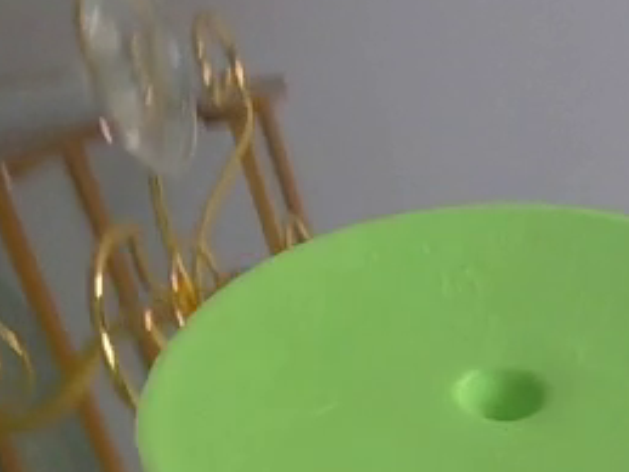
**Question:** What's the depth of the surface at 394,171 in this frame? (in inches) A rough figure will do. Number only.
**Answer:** 35

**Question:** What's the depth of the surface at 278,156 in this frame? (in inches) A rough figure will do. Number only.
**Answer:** 30

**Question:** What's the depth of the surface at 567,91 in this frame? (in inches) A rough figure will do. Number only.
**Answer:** 33

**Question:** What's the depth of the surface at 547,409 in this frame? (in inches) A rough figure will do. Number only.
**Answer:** 4

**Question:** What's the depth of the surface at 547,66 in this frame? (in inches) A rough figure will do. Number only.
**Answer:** 32

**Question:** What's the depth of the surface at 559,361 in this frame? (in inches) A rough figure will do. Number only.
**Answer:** 4

